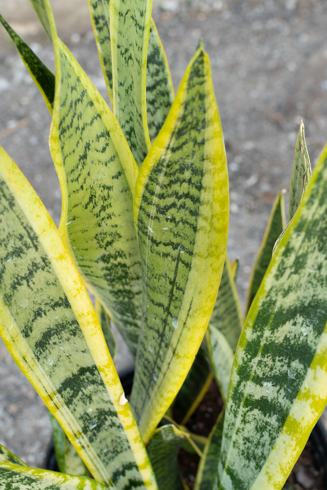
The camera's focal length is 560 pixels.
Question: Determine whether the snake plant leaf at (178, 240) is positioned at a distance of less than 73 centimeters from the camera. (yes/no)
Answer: yes

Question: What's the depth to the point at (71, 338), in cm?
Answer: approximately 44.5 centimeters

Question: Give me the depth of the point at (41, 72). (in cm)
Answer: approximately 44.2 centimeters

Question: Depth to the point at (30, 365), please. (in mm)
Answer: approximately 437 millimeters

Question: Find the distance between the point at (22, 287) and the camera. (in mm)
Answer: approximately 424 millimeters

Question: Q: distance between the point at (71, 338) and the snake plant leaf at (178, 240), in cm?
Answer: approximately 11.5 centimeters

